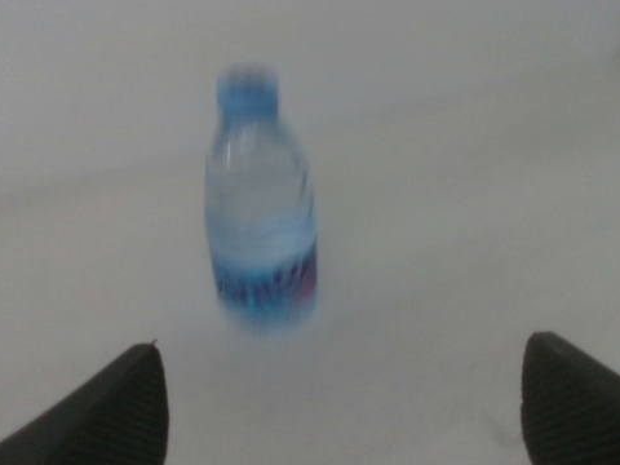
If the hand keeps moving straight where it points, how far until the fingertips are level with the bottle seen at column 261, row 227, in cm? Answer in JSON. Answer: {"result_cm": 20.1}
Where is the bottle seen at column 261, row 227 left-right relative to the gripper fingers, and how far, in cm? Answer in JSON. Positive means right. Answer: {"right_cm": -3.8}
